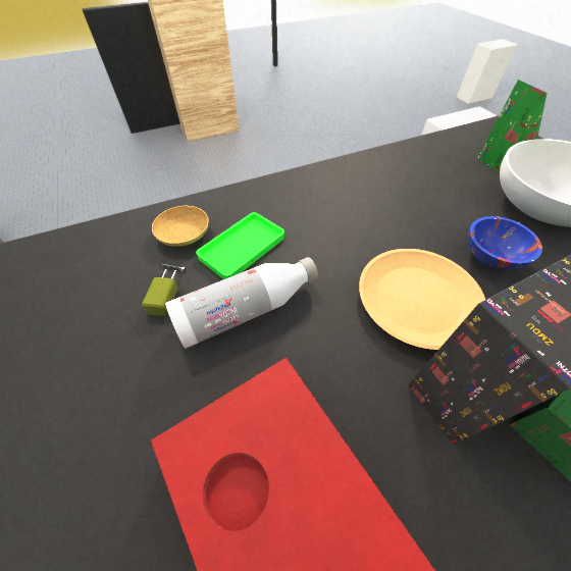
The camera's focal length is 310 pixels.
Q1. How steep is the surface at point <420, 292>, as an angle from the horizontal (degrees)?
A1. 0

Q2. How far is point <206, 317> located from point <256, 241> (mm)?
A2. 166

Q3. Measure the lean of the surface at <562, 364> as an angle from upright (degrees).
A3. 90

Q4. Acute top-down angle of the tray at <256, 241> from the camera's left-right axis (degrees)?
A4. 48

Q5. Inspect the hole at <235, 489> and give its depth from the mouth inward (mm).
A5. 12

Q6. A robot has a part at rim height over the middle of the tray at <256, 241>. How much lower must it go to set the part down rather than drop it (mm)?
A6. 8

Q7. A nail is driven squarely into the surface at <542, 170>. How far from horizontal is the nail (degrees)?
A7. 47

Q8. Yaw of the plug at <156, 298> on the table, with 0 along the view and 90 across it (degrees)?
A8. 7

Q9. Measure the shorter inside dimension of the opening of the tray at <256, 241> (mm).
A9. 61

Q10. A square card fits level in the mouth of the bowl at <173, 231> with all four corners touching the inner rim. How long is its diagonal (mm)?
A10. 78

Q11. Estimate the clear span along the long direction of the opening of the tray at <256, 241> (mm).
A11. 109

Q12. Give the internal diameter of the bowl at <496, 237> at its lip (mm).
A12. 78

